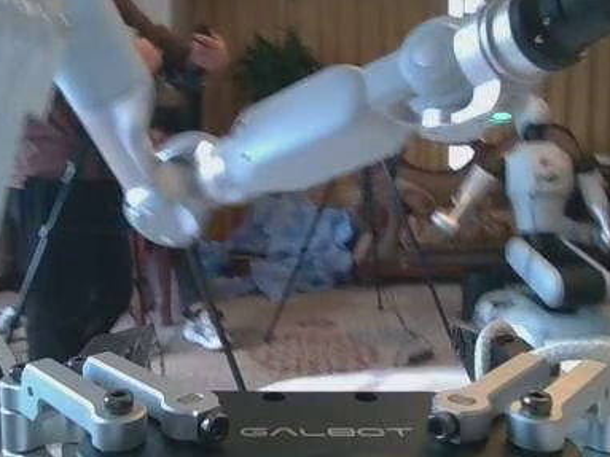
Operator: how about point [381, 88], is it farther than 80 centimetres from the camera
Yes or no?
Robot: No.
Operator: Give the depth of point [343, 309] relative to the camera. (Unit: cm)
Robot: Its depth is about 352.0 centimetres.
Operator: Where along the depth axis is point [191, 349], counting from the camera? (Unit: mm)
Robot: Maybe 2791 millimetres.
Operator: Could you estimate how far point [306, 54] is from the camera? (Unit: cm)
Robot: Close to 466.6 centimetres.
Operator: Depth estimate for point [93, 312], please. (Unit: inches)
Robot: 76.6 inches or so.
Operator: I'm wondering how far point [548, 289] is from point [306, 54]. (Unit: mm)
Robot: About 2843 millimetres.
